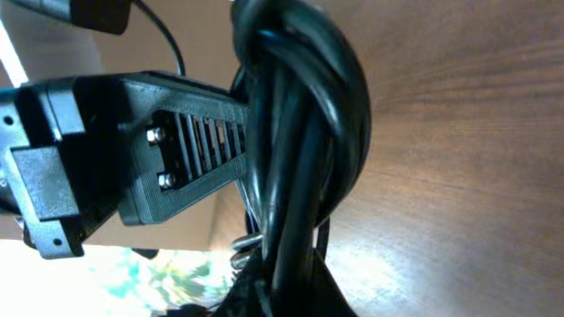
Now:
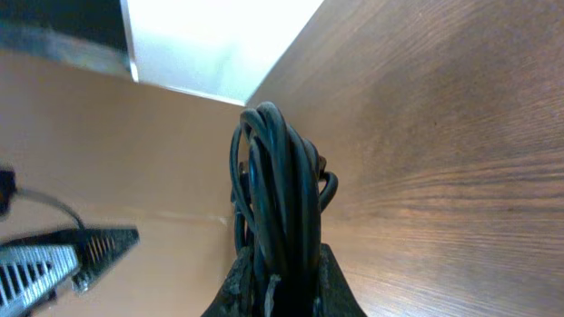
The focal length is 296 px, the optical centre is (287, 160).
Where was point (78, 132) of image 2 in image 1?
hidden
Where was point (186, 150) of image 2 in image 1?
[189, 51]
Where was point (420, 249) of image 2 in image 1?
[428, 141]
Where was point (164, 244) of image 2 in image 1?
hidden
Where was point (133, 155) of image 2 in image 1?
[132, 51]
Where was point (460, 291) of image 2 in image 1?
[462, 177]
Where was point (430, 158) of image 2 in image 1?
[458, 48]
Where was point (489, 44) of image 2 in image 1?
out of view
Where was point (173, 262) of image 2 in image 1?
hidden
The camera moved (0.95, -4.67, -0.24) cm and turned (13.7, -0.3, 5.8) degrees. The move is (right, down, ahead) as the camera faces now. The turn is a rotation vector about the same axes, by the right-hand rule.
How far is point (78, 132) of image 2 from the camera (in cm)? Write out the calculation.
Match in image 1: hidden, so can't triangulate
Depth by eye: about 85.7 cm
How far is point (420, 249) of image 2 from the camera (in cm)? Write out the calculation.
Match in image 1: (428, 141)
Lens distortion: small
Without the rotation = (428, 141) rotated by (-13.7, 0.3, -5.8) degrees = (432, 198)
Shift in y = 198 - 249 = -51 px
Pixels from centre = 198 - 160 = 38 px
Depth = (focal length * move down - pixels from centre * move ahead) / shift = (296 * (-4.67) - 38 * (-0.24)) / (-51) = (-1382.32 - (-9.12)) / (-51) = -1373.2 / (-51) = 26.9 cm
